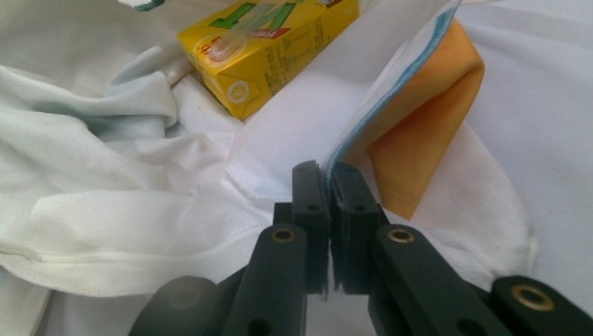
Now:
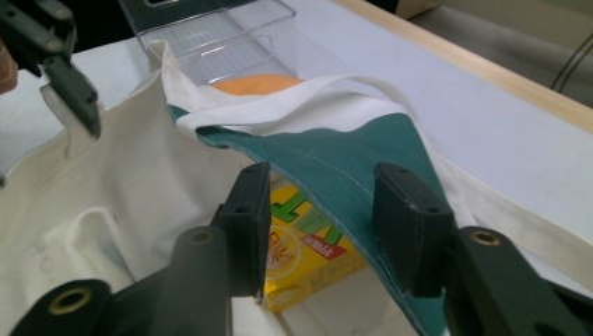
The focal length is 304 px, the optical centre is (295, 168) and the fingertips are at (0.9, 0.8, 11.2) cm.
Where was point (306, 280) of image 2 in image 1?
[258, 74]
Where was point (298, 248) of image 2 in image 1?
[243, 41]
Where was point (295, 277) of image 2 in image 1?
[242, 64]
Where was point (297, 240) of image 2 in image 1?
[241, 37]
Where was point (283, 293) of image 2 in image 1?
[235, 82]
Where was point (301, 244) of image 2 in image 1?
[246, 38]
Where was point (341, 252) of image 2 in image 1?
[286, 31]
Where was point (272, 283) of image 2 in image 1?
[220, 68]
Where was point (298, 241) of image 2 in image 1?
[243, 37]
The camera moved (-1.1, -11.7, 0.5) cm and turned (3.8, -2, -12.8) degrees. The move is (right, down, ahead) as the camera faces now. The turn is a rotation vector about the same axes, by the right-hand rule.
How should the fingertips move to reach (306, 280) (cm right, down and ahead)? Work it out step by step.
Match in image 1: (258, 74)
Lens distortion: small
Corrected for the turn = (258, 74) rotated by (-3.8, 2, 12.8) degrees = (288, 91)
Disparity in y = 91 − 280 = -189 px
Pixels from centre = 91 − 168 = -77 px
Depth = (focal length × move down − pixels from centre × move ahead) / disparity = (304 × (-11.7) − (-77) × 0.5) / (-189) = (-3556.8 − (-38.5)) / (-189) = -3518.3 / (-189) = 18.6 cm
Right of the camera = (x − centre x) × depth / focal length = (306 − 295) × 18.6 / 304 = 0.7 cm
Down from the camera = (y − centre y) × depth / focal length = (280 − 168) × 18.6 / 304 = 6.9 cm
Offset = (right, down, depth) − fingertips = (0.7, 6.9, 18.6) − (0.9, 0.8, 11.2) = (-0.2, 6.1, 7.4) cm
Between the fingers? no
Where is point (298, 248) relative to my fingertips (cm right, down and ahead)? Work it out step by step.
Match in image 1: (243, 41)
Lens distortion: small
Corrected for the turn = (243, 41) rotated by (-3.8, 2, 12.8) degrees = (281, 57)
Disparity in y = 57 − 248 = -191 px
Pixels from centre = 57 − 168 = -111 px
Depth = (focal length × move down − pixels from centre × move ahead) / disparity = (304 × (-11.7) − (-111) × 0.5) / (-191) = (-3556.8 − (-55.5)) / (-191) = -3501.3 / (-191) = 18.3 cm
Right of the camera = (x − centre x) × depth / focal length = (298 − 295) × 18.3 / 304 = 0.2 cm
Down from the camera = (y − centre y) × depth / focal length = (248 − 168) × 18.3 / 304 = 4.8 cm
Offset = (right, down, depth) − fingertips = (0.2, 4.8, 18.3) − (0.9, 0.8, 11.2) = (-0.7, 4.0, 7.1) cm
Between the fingers? no
